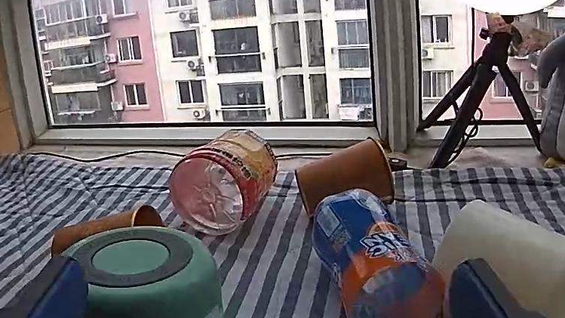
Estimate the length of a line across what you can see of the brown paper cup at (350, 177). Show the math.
Actual size: about 8.8 cm
Edge pixels: (300, 192), (389, 167)
Size in pixels = sqrt((389 - 300)^2 + (192 - 167)^2) = 92 px
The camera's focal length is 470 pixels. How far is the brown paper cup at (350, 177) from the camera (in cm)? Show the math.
Depth = focal length * actual size / size in pixels = 470 * 8.8 / 92 = 45.0 cm
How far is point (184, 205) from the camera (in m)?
0.451
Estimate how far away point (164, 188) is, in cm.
56.4
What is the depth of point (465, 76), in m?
0.562
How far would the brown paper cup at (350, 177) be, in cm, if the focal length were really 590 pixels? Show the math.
Depth = focal length * actual size / size in pixels = 590 * 8.8 / 92 = 56.4 cm
